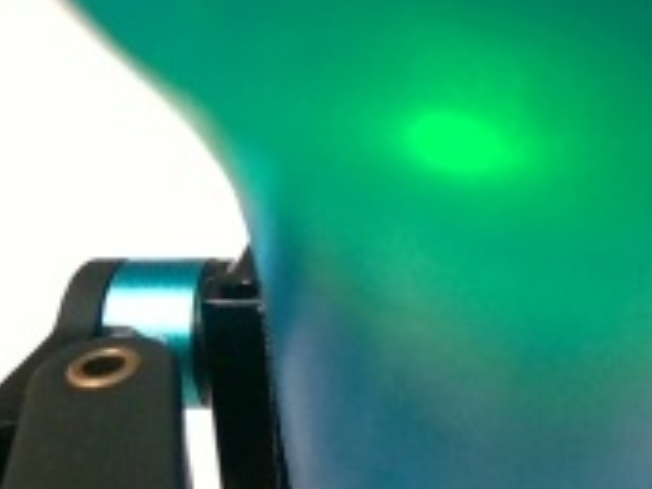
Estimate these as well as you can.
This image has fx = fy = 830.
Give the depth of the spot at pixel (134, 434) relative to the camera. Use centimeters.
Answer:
6.6 centimeters
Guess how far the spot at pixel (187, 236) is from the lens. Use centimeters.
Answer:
21.0 centimeters
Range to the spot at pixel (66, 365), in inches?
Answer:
3.0 inches
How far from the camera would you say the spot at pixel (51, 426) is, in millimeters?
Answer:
67 millimeters
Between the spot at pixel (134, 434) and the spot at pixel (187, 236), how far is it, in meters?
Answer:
0.146 meters
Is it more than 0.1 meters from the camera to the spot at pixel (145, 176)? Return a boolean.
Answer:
True
